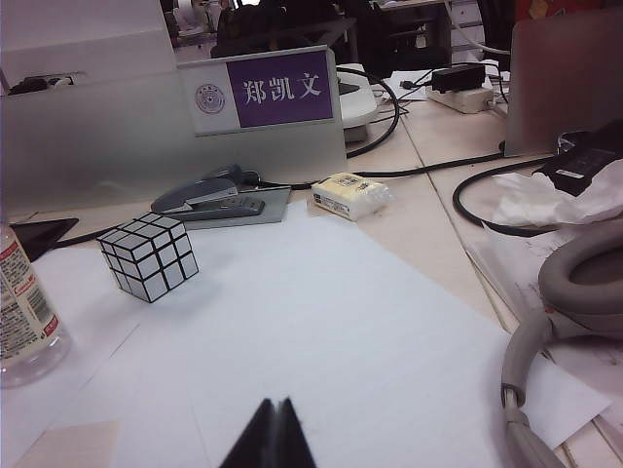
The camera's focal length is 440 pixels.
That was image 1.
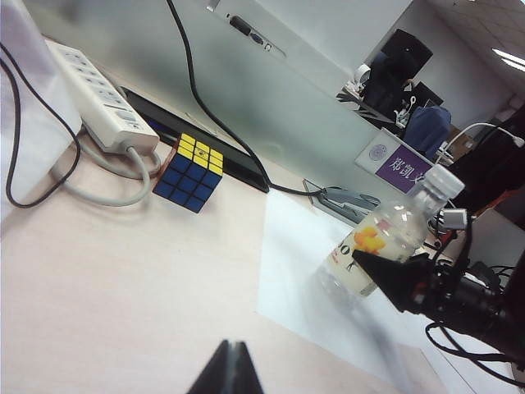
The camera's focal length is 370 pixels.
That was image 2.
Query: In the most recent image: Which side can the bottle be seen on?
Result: right
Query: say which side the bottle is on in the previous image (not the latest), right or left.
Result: left
